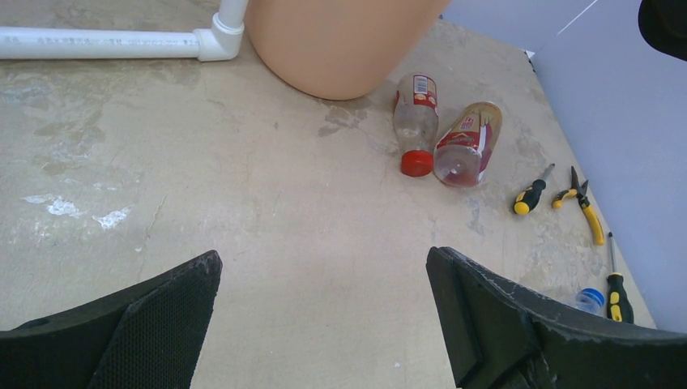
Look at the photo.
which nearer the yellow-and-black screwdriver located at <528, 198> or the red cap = The red cap
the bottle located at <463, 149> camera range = 439 millimeters
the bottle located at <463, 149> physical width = 66 millimeters
